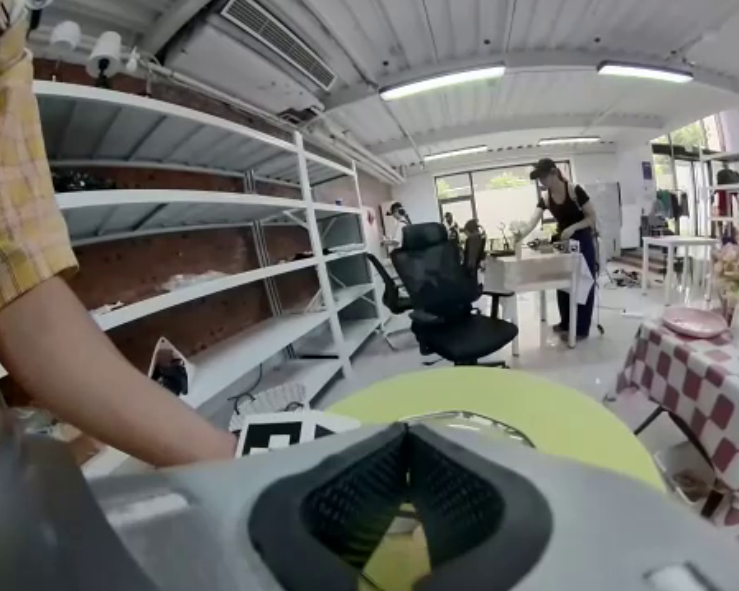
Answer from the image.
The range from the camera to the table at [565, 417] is 32.4 cm.
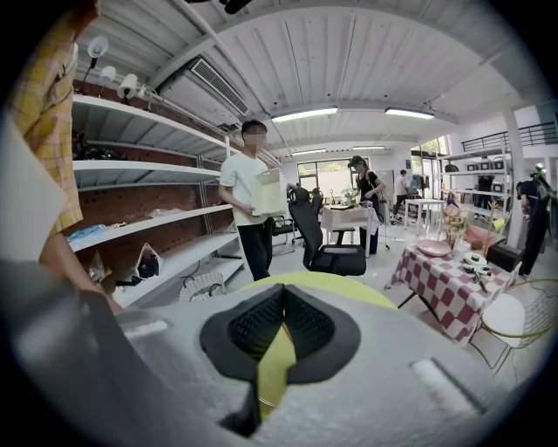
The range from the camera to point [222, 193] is 104.1 cm.
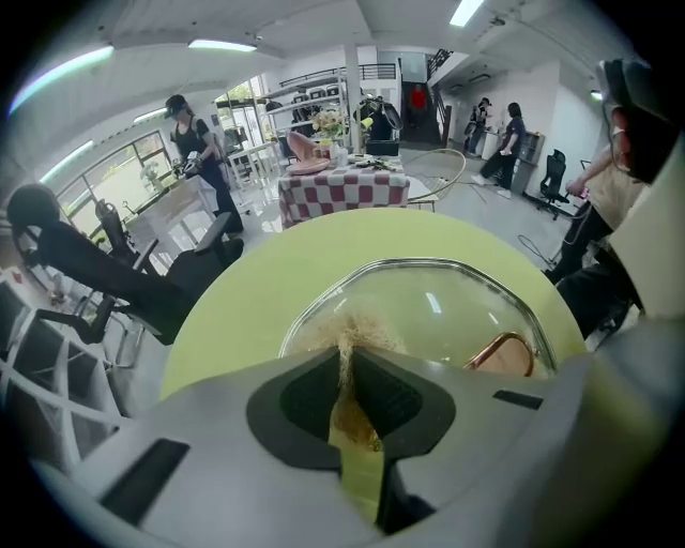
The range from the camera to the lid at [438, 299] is 17.3 cm.
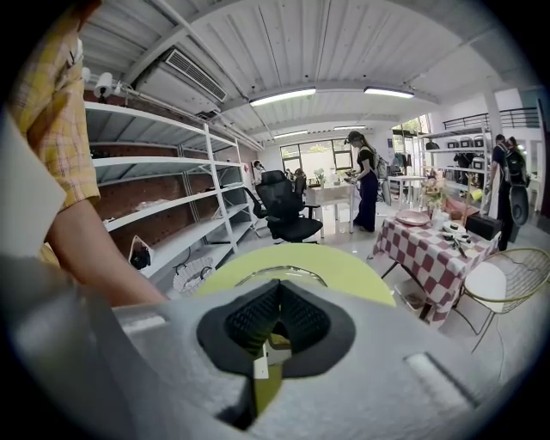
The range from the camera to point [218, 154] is 276.1 cm.
